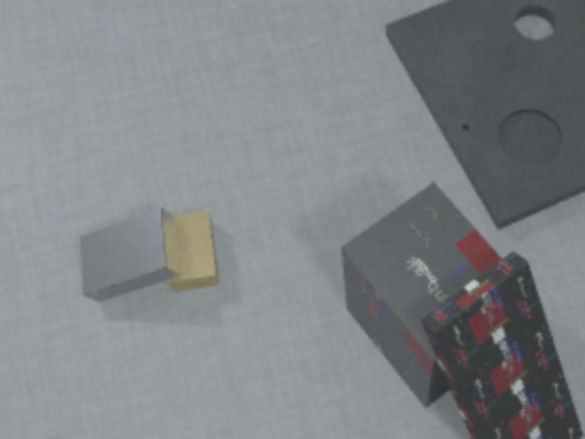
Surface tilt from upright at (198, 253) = 90 degrees
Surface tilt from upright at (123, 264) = 69 degrees
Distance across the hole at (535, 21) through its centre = 3.6 centimeters
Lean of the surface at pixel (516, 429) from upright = 30 degrees
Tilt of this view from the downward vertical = 25 degrees
